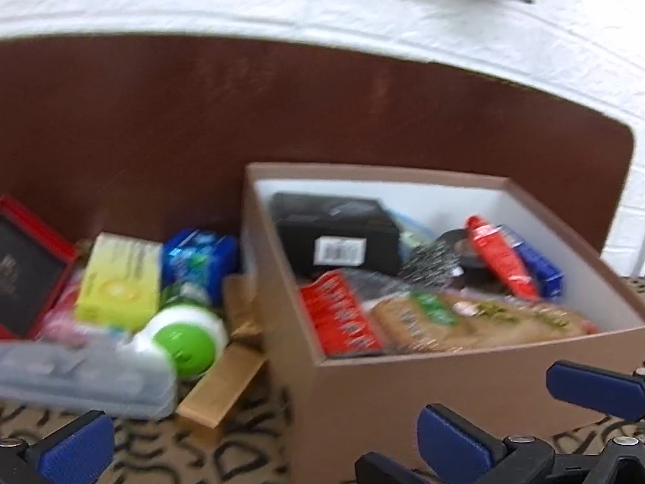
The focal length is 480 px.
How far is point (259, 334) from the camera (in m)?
0.387
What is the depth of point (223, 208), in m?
0.475
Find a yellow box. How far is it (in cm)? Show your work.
Pixel: (124, 269)
Endpoints: (83, 275), (159, 289)
Size in the image = sqrt((159 - 83)^2 + (289 - 275)^2) = 77 px
Real size: about 6.8 cm
Depth = focal length * real size / size in the image = 480 * 6.8 / 77 = 42.4 cm
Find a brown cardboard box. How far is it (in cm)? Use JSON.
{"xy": [349, 408], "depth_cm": 25.8}
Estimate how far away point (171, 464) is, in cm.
30.4
